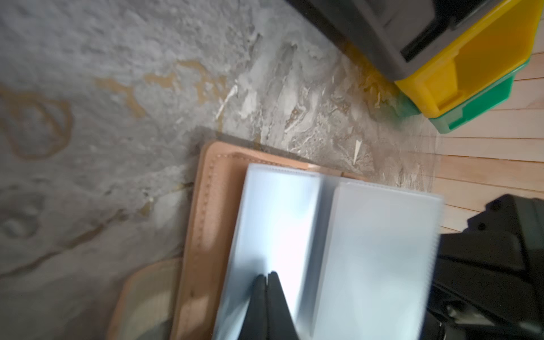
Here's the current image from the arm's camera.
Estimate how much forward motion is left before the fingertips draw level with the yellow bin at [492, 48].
The yellow bin at [492, 48]: 11.9 cm.

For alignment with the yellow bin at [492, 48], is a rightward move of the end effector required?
Yes.

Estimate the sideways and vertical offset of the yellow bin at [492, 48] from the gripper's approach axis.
Move the gripper 18.3 cm right and 10.3 cm up.

